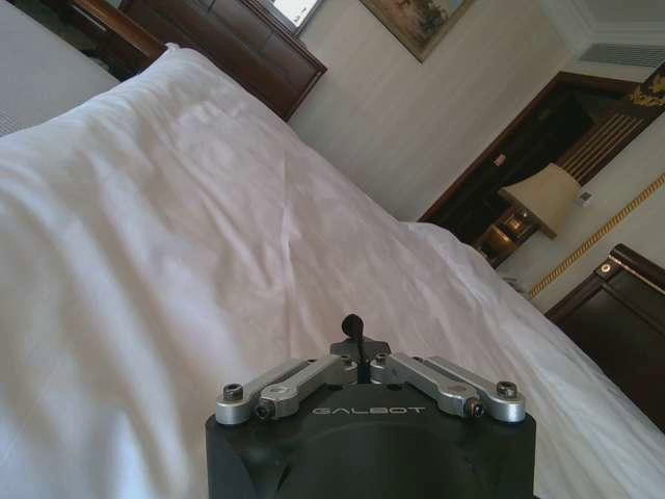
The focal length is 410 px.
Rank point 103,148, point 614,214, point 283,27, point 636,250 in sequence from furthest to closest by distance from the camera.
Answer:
point 283,27
point 614,214
point 636,250
point 103,148

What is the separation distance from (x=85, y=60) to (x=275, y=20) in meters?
1.699

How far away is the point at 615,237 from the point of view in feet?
7.183

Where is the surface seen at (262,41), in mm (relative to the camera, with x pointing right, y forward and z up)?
(-446, 2506, 1318)

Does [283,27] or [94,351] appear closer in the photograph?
[94,351]

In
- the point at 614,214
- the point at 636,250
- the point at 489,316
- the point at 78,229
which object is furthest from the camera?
the point at 614,214

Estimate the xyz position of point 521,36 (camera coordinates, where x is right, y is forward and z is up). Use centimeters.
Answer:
(145.8, 318.6, 171.3)

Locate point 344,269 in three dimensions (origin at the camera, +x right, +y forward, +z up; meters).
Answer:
(0.015, 0.660, -0.023)

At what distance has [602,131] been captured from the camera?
8.587 ft

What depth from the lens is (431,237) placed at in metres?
1.649

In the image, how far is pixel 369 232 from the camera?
3.179ft

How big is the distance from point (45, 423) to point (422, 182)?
3.657 metres

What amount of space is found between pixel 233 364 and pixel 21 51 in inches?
37.69

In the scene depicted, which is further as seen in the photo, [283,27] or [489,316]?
[283,27]

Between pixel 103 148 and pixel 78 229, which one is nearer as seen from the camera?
pixel 78 229

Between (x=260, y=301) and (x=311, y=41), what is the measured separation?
3.035 m

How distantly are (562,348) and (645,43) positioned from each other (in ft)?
8.961

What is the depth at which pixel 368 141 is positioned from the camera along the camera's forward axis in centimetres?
339.6

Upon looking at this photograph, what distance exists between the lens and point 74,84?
0.929 m

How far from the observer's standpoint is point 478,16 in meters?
3.063

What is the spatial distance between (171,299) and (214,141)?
0.448 m

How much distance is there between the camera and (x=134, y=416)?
227mm

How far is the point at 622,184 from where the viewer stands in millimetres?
2326
